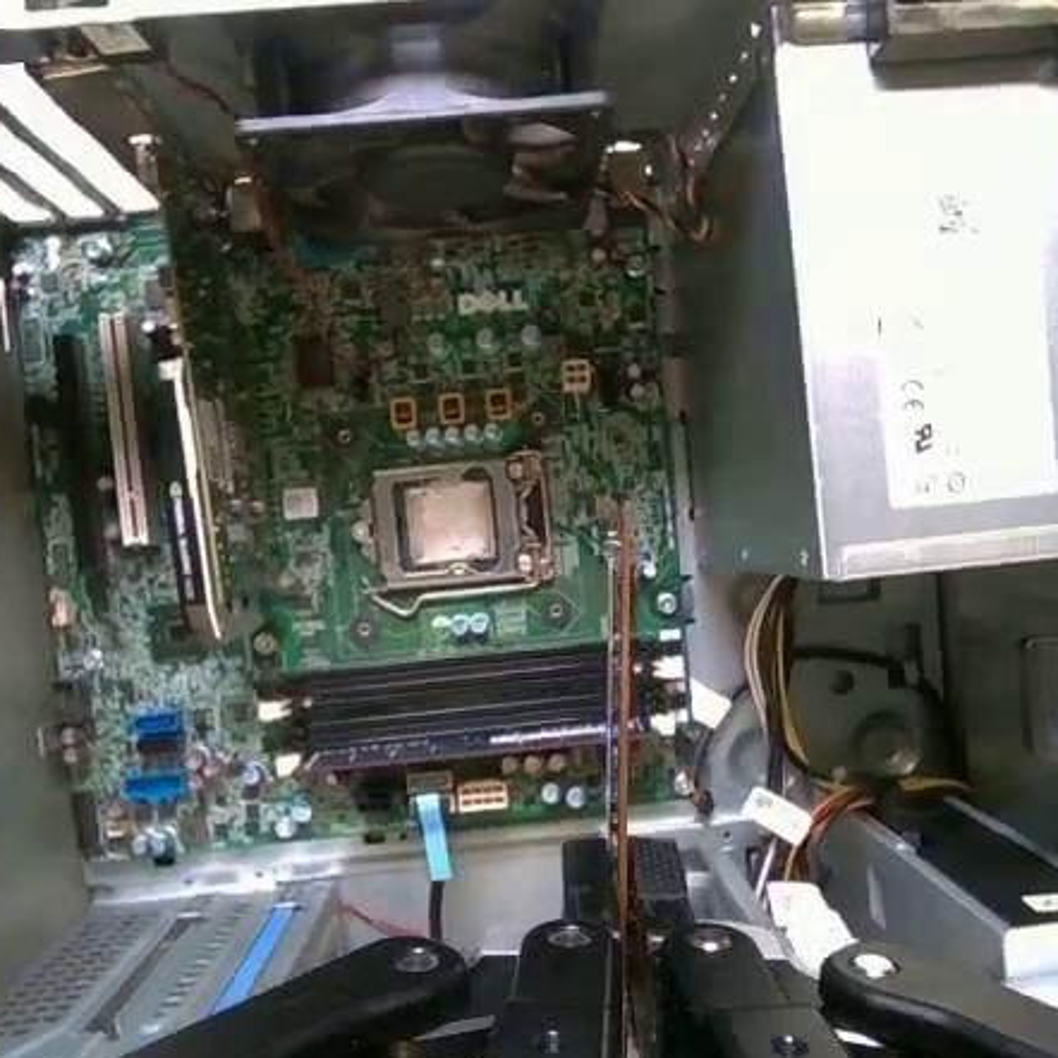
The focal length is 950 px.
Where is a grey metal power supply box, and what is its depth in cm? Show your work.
Location: (906, 341)
Opposite edges: (885, 64), (921, 568)
Apparent size = √((921 − 885)² + (568 − 64)²) = 505 px
Physical size ≈ 12.2 cm
Distance from the camera = focal length × physical size / apparent size = 950 × 12.2 / 505 = 23.0 cm
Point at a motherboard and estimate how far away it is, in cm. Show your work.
Location: (336, 477)
Opposite edges: (45, 534), (670, 488)
Apparent size = √((670 − 45)² + (534 − 488)²) = 627 px
Physical size ≈ 24.3 cm
Distance from the camera = focal length × physical size / apparent size = 950 × 24.3 / 627 = 36.8 cm
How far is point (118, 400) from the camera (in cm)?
34.8
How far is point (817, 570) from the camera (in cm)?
23.5
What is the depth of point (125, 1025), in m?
0.271
